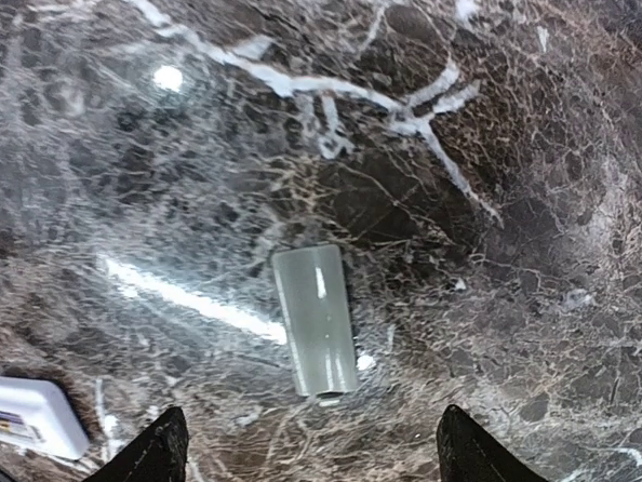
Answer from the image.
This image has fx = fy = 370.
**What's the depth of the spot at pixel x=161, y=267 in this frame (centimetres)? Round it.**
13 centimetres.

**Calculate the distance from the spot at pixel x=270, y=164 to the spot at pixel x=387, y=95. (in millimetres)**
Approximately 45 millimetres.

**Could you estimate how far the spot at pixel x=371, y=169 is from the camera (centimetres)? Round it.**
Roughly 12 centimetres from the viewpoint.

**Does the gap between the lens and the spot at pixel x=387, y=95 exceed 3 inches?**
yes

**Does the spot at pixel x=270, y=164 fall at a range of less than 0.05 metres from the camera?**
no

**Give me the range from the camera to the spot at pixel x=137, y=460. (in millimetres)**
63 millimetres.

